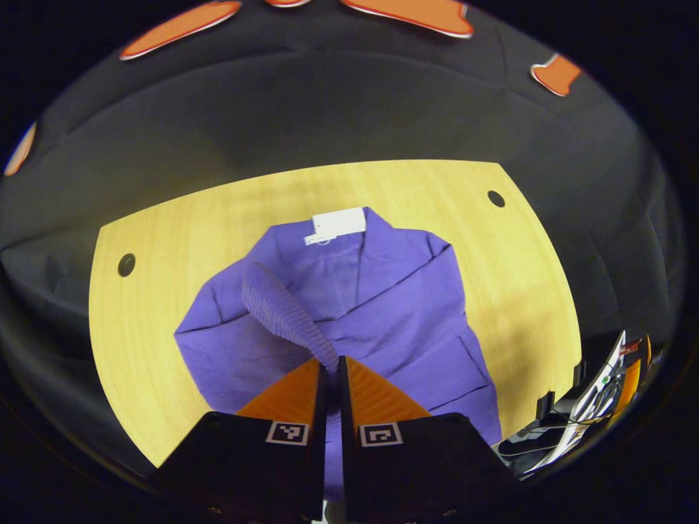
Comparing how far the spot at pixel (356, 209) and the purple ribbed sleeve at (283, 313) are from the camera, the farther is the spot at pixel (356, 209).
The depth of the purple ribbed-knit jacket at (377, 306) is 14.3 inches.
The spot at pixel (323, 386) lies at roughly 4.0 inches from the camera.
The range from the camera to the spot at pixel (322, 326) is 13.5 inches.
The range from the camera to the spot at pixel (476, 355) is 13.1 inches.
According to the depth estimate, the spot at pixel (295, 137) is 13.8 inches from the camera.
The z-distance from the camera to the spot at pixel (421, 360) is 12.9 inches.
